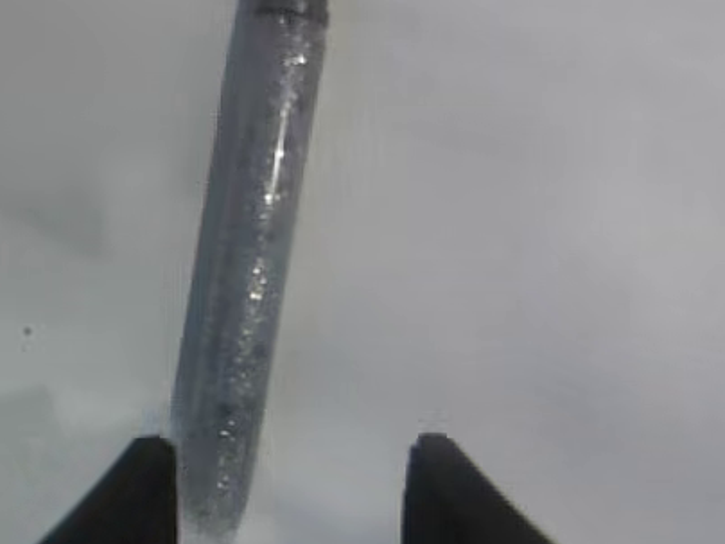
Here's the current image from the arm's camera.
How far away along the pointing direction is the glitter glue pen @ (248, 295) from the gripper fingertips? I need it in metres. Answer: 0.055 metres
